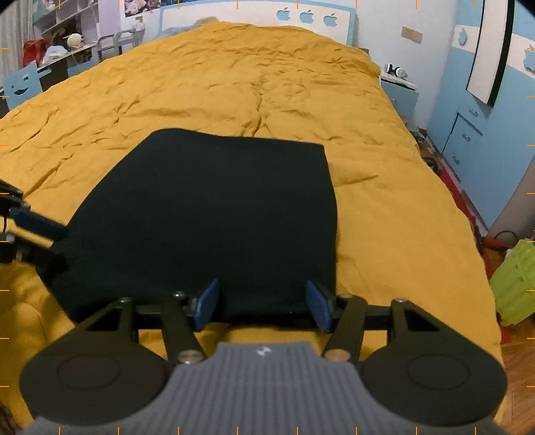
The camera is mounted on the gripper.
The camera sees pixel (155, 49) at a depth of 1038 millimeters.
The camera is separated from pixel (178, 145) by 235 millimeters.
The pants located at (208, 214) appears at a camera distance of 199 millimeters.
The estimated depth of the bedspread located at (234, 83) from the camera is 594 millimeters.
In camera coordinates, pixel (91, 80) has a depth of 779 millimeters.
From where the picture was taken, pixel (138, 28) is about 1441 millimeters away.
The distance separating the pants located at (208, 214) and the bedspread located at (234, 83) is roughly 542 millimeters.
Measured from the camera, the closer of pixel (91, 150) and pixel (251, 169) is pixel (251, 169).
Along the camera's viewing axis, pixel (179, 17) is 1386 millimeters out.
